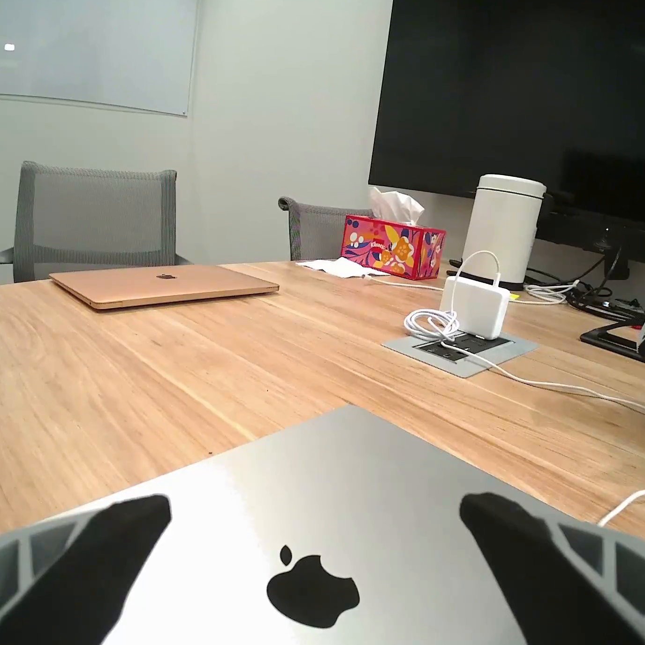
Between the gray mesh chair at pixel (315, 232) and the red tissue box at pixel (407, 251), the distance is 27cm.
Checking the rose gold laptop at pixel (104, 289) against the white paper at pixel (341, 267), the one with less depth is the rose gold laptop.
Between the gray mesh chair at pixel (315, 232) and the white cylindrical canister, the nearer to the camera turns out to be the white cylindrical canister.
